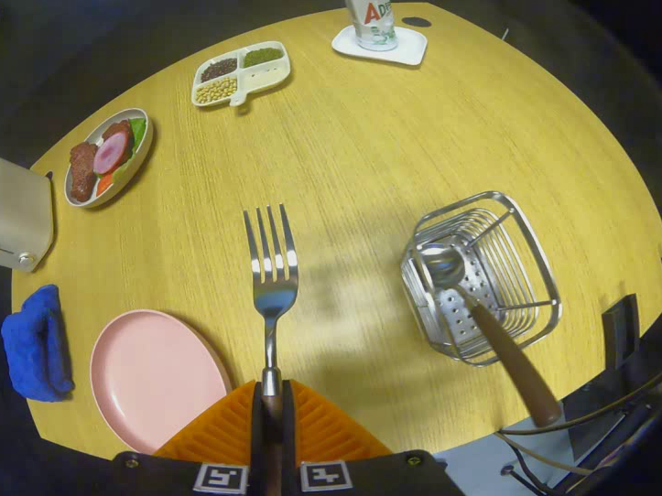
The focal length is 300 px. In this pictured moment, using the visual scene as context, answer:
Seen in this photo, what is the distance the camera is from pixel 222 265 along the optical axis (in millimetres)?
289

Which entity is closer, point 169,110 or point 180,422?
point 180,422

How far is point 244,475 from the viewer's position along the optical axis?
55mm

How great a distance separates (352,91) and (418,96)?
8.6 cm

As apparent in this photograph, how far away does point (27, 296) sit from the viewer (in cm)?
33.4

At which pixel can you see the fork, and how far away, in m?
(272, 279), 0.151 m

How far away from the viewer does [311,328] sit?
0.834 ft

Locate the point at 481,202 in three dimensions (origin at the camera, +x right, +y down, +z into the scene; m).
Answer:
(0.150, -0.052, 0.268)

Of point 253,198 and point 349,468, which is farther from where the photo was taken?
point 253,198

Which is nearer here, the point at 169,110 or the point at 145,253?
the point at 145,253

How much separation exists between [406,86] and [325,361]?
384 mm

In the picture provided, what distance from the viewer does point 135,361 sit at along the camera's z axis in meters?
0.254

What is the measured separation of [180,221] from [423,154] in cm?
28.6

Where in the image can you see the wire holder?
[482,279]

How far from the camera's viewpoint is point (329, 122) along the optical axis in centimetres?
33.2

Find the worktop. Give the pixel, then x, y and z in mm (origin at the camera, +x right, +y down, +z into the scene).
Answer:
(377, 165), at (51, -98, 301)

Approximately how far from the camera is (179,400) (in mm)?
237

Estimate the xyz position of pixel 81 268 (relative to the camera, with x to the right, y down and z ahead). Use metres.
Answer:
(-0.359, 0.028, 0.324)

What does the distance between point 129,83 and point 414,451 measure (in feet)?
2.671

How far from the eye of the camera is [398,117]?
1.045ft
